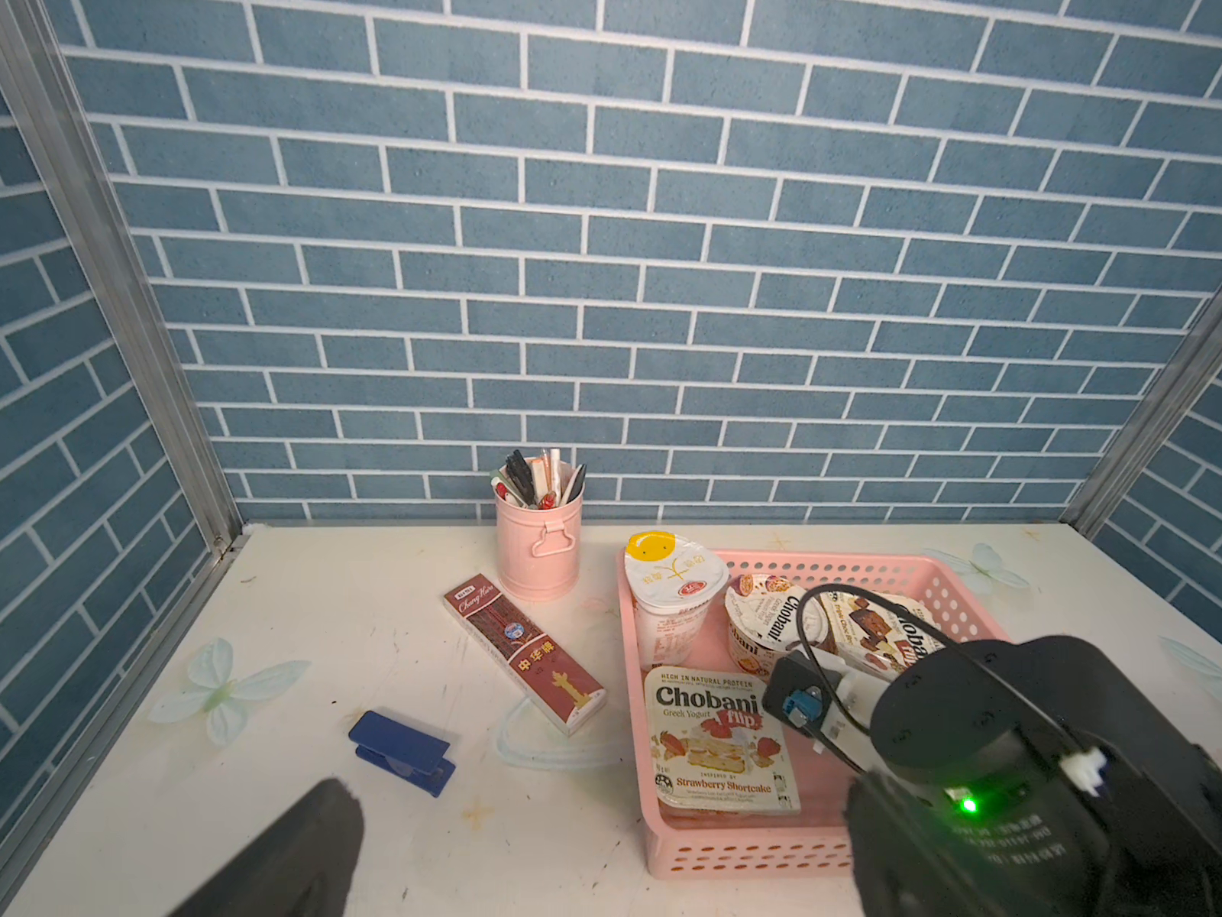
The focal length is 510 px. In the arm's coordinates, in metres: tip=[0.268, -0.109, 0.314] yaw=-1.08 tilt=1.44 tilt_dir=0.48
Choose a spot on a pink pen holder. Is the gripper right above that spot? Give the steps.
Pink pen holder: at (538, 536)
Where the gripper would land: below the image
Offset right in the image ≈ -0.038 m
Offset up in the image ≈ 0.348 m
Image right, in the arm's axes = (cos(yaw), sin(yaw)) = (cos(-1.08), sin(-1.08)) = (0.471, -0.882)
Image up, in the arm's axes = (-sin(yaw), cos(yaw)) = (0.882, 0.471)
Move = offset right * image right + offset up * image up = -0.038 * (0.471, -0.882) + 0.348 * (0.882, 0.471) = (0.289, 0.197) m
New position = tip + move = (0.268, -0.109) + (0.289, 0.197) = (0.557, 0.088) m
Length of the move = sqrt(0.289^2 + 0.197^2) = 0.350 m
Lined up (within 0.02 m)? 0.350 >= 0.02, so no
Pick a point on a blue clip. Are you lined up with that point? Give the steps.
Blue clip: at (396, 746)
Where the gripper would land: below the image
Offset right in the image ≈ -0.127 m
Offset up in the image ≈ 0.171 m
Image right, in the arm's axes = (cos(yaw), sin(yaw)) = (cos(-1.08), sin(-1.08)) = (0.471, -0.882)
Image up, in the arm's axes = (-sin(yaw), cos(yaw)) = (0.882, 0.471)
Move = offset right * image right + offset up * image up = -0.127 * (0.471, -0.882) + 0.171 * (0.882, 0.471) = (0.091, 0.193) m
New position = tip + move = (0.268, -0.109) + (0.091, 0.193) = (0.359, 0.084) m
Length of the move = sqrt(0.091^2 + 0.193^2) = 0.213 m
Lined up (within 0.02 m)? 0.213 >= 0.02, so no
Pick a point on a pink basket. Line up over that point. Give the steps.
Pink basket: at (797, 845)
Where the gripper would land: below the image
Offset right in the image ≈ 0.154 m
Offset up in the image ≈ 0.101 m
Image right, in the arm's axes = (cos(yaw), sin(yaw)) = (cos(-1.08), sin(-1.08)) = (0.471, -0.882)
Image up, in the arm's axes = (-sin(yaw), cos(yaw)) = (0.882, 0.471)
Move = offset right * image right + offset up * image up = 0.154 * (0.471, -0.882) + 0.101 * (0.882, 0.471) = (0.162, -0.088) m
New position = tip + move = (0.268, -0.109) + (0.162, -0.088) = (0.430, -0.197) m
Length of the move = sqrt(0.162^2 + (-0.088)^2) = 0.184 m
Lined up already (within 0.02 m)? 0.184 >= 0.02, so no
